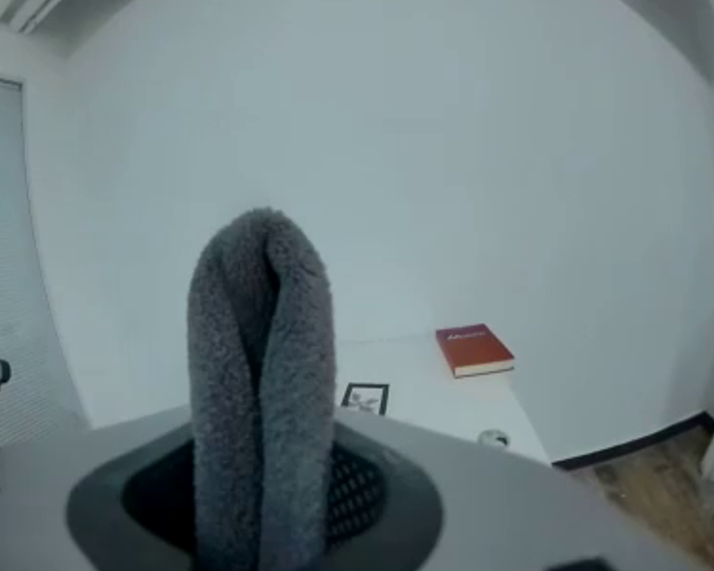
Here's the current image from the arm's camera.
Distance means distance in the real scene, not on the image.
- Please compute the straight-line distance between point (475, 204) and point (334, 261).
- 0.508m.
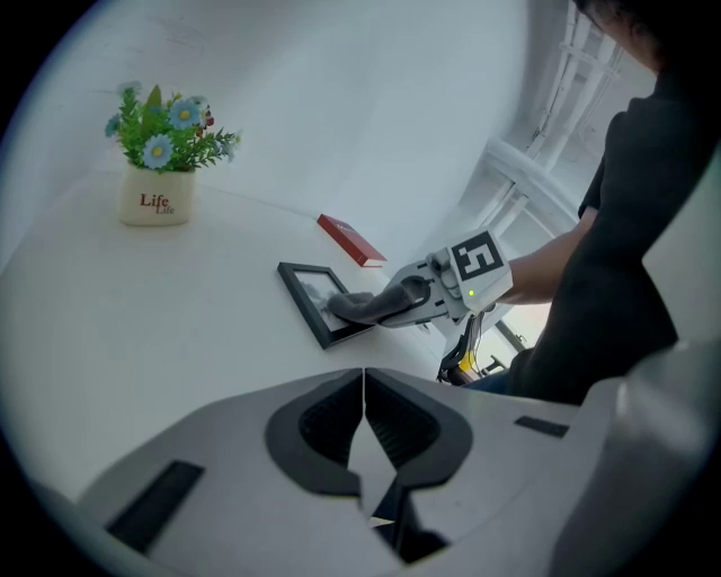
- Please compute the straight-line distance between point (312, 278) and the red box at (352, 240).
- 0.292m.
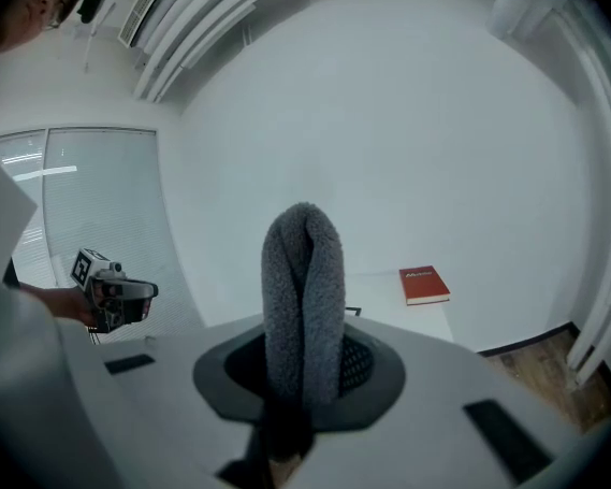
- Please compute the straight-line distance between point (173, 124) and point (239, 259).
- 1.641m.
